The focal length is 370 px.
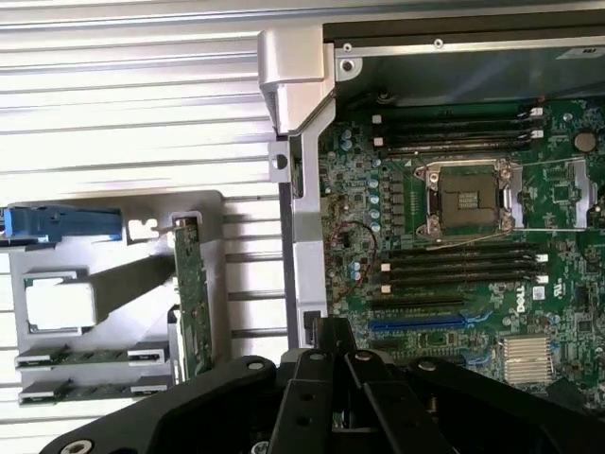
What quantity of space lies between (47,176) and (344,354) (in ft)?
1.262

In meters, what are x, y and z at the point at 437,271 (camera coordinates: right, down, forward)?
(0.131, 0.039, 0.359)

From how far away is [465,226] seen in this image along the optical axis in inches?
14.00

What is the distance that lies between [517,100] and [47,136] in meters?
0.462

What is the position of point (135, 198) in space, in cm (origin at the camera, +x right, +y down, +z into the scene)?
(-16.6, -3.3, 37.0)

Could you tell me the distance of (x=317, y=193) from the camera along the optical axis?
0.221 m

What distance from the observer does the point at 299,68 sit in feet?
0.664

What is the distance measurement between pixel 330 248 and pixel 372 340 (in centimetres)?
10.1

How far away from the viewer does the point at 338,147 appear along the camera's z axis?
13.96 inches

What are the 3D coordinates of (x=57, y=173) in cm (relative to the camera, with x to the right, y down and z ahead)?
(-24.9, -5.9, 37.4)

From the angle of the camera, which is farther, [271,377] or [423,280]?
[423,280]

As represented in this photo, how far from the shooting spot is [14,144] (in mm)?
373

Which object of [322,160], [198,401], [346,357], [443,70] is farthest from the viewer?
[322,160]

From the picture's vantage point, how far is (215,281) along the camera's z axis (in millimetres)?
374

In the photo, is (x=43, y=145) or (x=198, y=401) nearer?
(x=198, y=401)

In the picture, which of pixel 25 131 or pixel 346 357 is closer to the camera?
pixel 346 357

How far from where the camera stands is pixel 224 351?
1.239ft

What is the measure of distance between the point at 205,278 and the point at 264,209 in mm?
89

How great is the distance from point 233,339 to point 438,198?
24.8 cm

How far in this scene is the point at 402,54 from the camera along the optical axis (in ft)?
0.665

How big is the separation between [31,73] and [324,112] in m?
0.332

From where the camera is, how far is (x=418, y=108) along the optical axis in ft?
1.159

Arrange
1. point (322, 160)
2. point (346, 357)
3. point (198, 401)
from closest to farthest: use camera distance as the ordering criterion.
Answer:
point (198, 401)
point (346, 357)
point (322, 160)
